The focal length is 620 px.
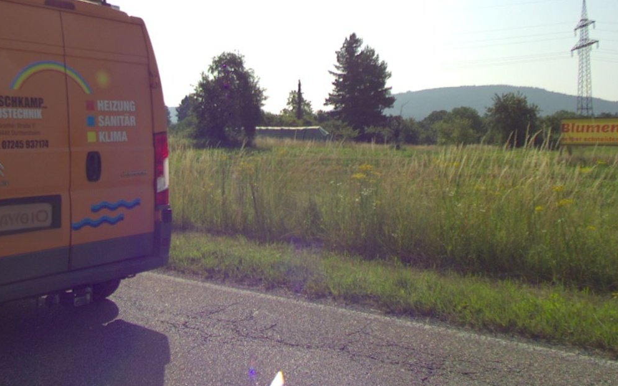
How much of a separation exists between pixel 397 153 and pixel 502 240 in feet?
6.16

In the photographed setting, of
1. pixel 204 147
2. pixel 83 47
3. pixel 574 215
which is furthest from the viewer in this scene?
pixel 574 215

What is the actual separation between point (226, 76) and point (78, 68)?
1.23m

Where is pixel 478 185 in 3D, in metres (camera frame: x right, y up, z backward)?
(1.83, 0.10, -7.17)

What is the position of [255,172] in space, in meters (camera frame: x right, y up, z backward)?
(-0.39, 0.14, -4.46)

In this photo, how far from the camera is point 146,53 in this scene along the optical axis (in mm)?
3601

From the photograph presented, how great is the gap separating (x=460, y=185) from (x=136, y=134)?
4.38m

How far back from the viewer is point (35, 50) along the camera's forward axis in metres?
2.92

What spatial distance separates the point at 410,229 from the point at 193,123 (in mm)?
4464

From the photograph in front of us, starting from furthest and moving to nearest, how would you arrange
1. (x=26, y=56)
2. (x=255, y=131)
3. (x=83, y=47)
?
(x=255, y=131)
(x=83, y=47)
(x=26, y=56)

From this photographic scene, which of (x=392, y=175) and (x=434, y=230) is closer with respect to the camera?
(x=434, y=230)

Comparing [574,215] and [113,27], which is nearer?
[113,27]

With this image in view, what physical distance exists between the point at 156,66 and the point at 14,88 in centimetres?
90

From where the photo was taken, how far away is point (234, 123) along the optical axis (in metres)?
4.27

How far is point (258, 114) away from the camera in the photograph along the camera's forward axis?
14.7ft

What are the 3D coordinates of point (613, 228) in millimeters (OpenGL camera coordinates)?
(3056, -329, -6879)

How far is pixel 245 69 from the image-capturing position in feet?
14.5

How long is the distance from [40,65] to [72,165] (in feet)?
1.74

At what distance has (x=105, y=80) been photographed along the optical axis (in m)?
3.28

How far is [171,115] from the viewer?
12.2 feet

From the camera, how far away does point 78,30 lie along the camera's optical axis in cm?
316

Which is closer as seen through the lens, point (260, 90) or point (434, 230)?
point (260, 90)

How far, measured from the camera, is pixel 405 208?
796 cm
